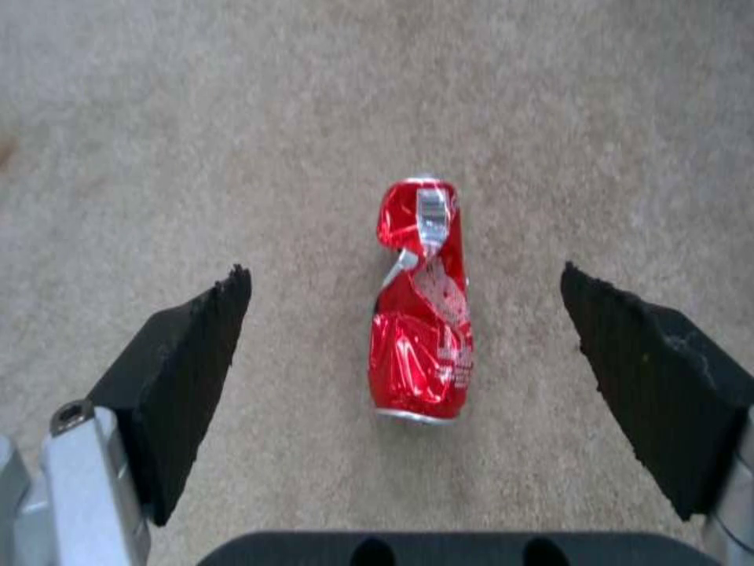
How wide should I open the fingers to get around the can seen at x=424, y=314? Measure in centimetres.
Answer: 5.7 centimetres
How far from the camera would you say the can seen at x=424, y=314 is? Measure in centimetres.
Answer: 22.0 centimetres
